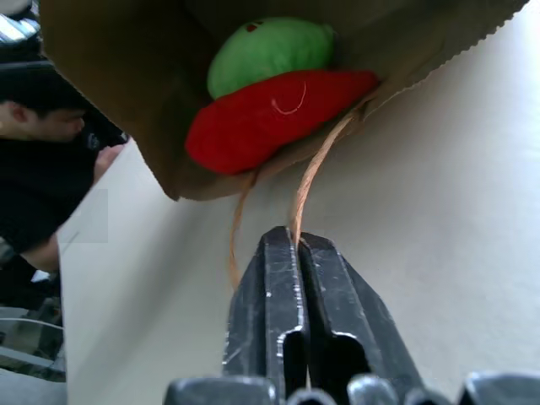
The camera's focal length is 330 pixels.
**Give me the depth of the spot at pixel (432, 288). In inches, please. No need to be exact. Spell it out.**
Four inches.

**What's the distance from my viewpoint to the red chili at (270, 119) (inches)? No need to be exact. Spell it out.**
Six inches.

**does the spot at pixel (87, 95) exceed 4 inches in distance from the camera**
Yes.

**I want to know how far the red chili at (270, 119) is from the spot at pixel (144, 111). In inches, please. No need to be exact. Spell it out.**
Three inches.

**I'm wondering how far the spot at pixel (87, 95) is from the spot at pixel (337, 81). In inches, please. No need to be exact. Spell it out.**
Five inches.

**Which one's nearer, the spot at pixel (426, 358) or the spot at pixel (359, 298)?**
The spot at pixel (359, 298).

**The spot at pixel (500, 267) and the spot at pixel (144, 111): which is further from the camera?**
The spot at pixel (144, 111).

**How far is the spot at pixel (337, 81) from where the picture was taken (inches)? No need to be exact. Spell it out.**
Six inches.

